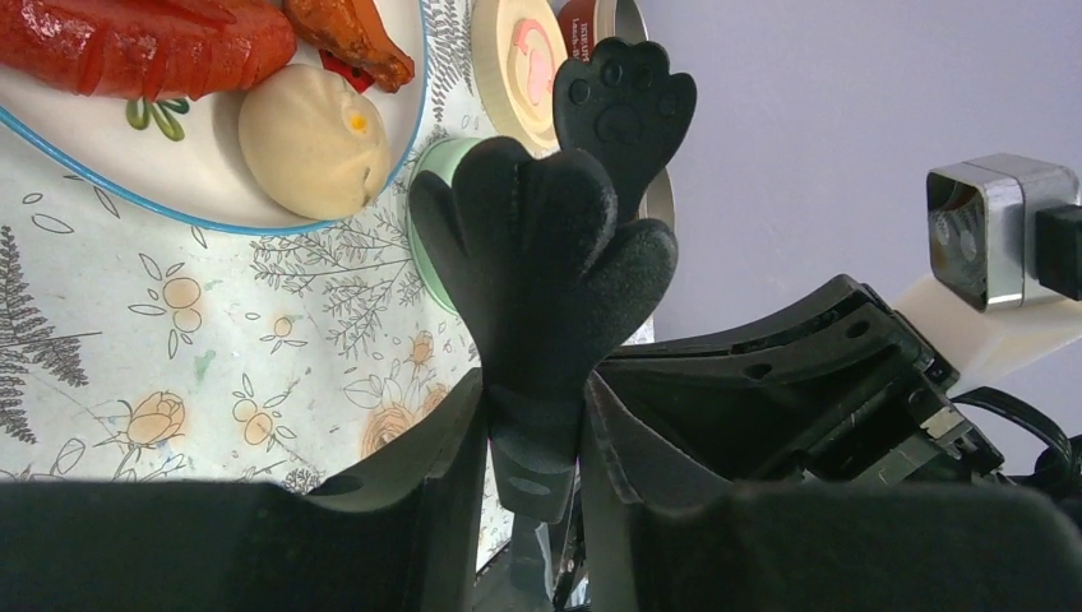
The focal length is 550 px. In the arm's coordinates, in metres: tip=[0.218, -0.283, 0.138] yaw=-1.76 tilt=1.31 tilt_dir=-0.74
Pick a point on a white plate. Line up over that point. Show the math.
White plate: pixel (185, 179)
Where the gripper would land: (229, 373)
Gap right in the image ≈ -0.027 m
Gap up in the image ≈ 0.067 m
Image right, in the arm's axes = (cos(yaw), sin(yaw)) = (cos(-1.76), sin(-1.76)) = (-0.188, -0.982)
Image up, in the arm's axes = (-sin(yaw), cos(yaw)) = (0.982, -0.188)
Move = gap right × image right + gap up × image up = -0.027 × (-0.188, -0.982) + 0.067 × (0.982, -0.188) = (0.071, 0.014) m
Goal = tip + move = (0.218, -0.283) + (0.071, 0.014) = (0.289, -0.269) m
Length of the move = √(0.071² + 0.014²) = 0.072 m
Lined up before the move (within 0.02 m)? 0.072 ≥ 0.02, so no
